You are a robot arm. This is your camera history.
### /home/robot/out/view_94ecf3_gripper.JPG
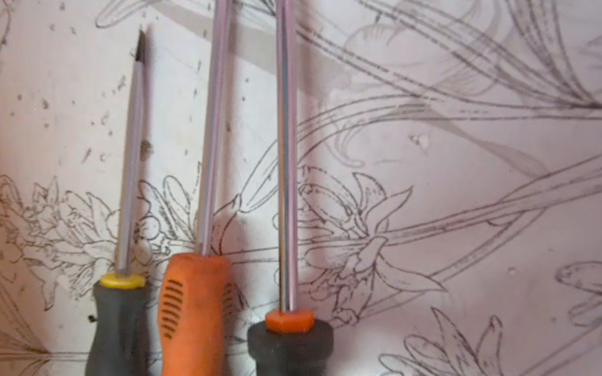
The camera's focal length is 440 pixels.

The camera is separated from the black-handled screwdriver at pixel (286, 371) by 11.4 cm.
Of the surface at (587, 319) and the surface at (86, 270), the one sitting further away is the surface at (86, 270).
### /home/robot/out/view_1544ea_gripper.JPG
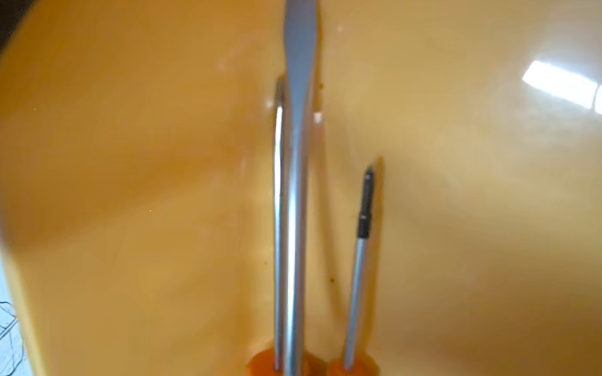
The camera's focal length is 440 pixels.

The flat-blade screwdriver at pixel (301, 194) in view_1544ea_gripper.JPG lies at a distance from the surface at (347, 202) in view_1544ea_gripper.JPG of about 1.2 cm.
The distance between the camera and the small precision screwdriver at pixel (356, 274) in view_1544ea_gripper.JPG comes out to 11.2 cm.
